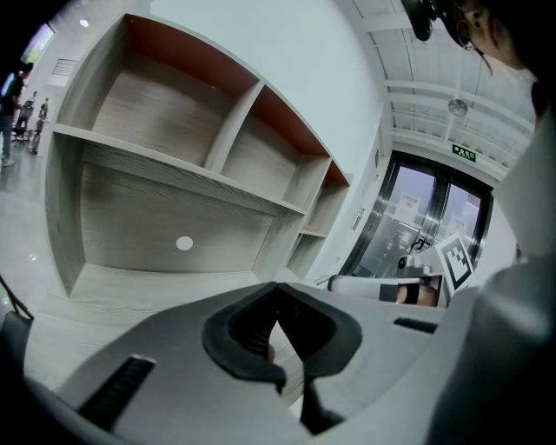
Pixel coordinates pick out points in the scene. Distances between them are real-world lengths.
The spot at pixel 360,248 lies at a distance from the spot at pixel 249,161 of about 2.355 metres.
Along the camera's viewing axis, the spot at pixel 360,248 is 2.053 metres out.
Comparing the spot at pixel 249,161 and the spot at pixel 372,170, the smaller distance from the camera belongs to the spot at pixel 249,161.
